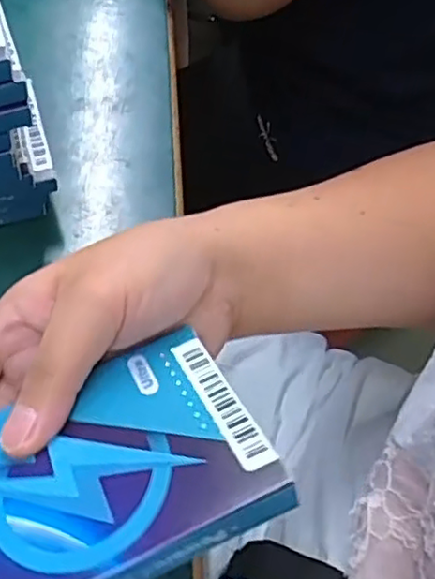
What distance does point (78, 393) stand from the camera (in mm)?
231

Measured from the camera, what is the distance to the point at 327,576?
1.105 ft

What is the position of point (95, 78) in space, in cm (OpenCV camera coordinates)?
(-8.2, -14.2, 40.7)

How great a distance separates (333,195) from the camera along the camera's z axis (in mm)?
305

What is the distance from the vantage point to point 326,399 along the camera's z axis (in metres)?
0.475

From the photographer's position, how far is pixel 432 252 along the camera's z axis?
0.308m

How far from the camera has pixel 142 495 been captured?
205 mm

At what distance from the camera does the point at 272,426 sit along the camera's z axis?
18.02 inches

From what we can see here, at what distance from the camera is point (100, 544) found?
194 mm

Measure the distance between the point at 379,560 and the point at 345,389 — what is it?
0.604ft

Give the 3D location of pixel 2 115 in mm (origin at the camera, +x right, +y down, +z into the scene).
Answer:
(-94, -76, 261)

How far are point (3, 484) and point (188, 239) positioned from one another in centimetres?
11.2

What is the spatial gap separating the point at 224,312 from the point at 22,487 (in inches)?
4.08

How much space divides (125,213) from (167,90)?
0.100m

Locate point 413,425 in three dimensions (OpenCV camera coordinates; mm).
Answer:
(79, 54, 301)

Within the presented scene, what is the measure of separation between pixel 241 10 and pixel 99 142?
13.9 cm

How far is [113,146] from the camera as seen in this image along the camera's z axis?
382 millimetres
